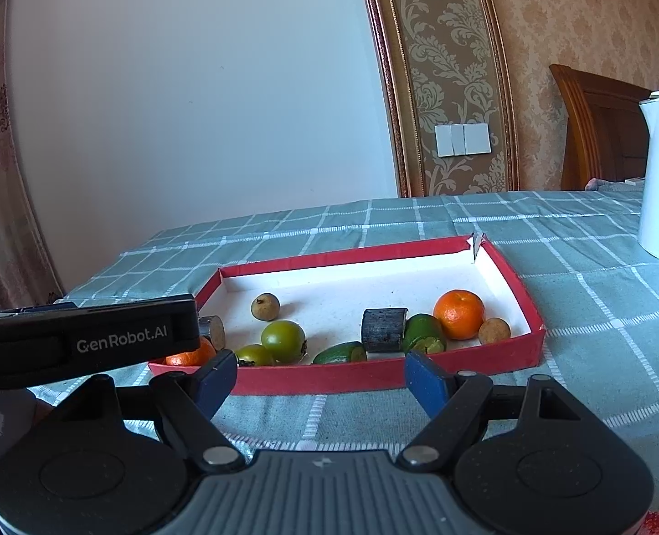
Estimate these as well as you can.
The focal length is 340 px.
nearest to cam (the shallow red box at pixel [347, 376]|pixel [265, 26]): The shallow red box at pixel [347, 376]
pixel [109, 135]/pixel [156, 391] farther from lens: Pixel [109, 135]
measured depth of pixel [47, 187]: 34.0 inches
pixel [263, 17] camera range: 29.9 inches
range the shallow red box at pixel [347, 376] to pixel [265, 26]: 37.4 inches
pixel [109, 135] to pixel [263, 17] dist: 23.2 inches
